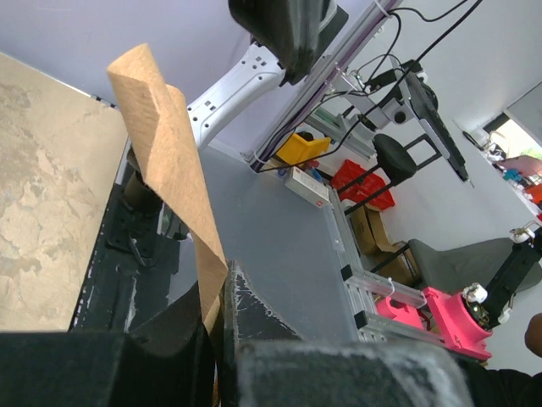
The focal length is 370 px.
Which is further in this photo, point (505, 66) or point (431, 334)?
point (505, 66)

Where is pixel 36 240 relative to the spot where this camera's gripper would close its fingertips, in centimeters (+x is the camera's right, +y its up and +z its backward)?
(-27.9, -2.0, -29.2)

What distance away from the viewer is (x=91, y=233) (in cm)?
49.5

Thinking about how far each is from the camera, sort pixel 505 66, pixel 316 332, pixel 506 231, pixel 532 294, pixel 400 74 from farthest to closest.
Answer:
pixel 505 66 → pixel 506 231 → pixel 532 294 → pixel 400 74 → pixel 316 332

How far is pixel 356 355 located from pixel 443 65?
2.893m

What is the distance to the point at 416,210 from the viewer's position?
286.0 centimetres

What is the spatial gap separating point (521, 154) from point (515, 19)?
2.881 feet

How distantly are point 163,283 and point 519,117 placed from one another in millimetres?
3042

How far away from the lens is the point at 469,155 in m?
2.680

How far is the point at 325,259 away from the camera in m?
0.806

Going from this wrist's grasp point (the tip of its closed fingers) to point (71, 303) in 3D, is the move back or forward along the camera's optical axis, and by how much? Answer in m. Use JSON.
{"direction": "forward", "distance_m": 0.271}

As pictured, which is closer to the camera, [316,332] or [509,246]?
[316,332]

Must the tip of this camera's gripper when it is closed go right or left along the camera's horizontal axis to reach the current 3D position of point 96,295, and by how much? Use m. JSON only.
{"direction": "left", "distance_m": 0.202}

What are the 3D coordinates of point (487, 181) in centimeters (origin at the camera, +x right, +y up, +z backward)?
(143.7, 14.9, -251.8)

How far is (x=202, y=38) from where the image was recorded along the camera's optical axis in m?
0.696

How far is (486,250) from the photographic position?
230.0 centimetres

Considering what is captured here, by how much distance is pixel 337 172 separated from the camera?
301.0 centimetres

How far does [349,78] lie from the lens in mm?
784

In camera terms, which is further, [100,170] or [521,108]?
[521,108]

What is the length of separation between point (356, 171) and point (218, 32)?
2.328 meters

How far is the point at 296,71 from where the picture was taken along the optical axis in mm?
162

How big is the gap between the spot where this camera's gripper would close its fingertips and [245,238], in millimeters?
542

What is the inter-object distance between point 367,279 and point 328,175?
89.03 inches

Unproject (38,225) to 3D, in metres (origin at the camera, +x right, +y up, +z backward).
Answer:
(-0.304, -0.028, -0.453)

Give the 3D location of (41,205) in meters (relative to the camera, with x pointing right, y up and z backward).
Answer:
(-0.314, -0.003, -0.472)

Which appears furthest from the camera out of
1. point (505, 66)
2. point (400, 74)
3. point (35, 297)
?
point (505, 66)

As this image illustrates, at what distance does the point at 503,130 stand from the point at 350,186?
1.255 meters
